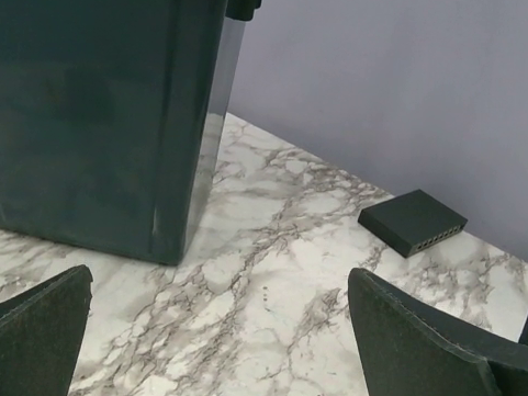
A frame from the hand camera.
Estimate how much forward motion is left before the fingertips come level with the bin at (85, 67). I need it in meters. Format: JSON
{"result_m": 0.273}

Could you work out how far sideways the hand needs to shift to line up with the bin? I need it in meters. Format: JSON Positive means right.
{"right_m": -0.131}

